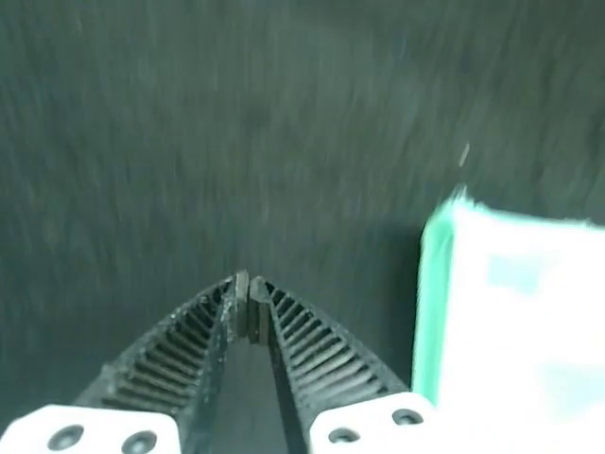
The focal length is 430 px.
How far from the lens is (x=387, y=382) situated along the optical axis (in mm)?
88

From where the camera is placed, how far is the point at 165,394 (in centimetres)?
8.6

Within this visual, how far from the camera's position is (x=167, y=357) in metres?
0.094

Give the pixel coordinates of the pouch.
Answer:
(510,303)
